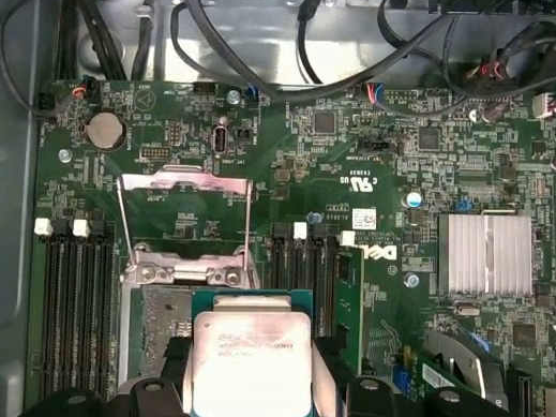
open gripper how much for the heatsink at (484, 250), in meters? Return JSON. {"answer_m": 0.046}
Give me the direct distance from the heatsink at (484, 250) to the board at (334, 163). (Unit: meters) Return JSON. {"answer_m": 0.089}
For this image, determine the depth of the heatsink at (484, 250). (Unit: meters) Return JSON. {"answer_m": 0.219}
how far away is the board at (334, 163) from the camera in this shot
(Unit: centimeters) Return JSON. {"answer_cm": 23.6}
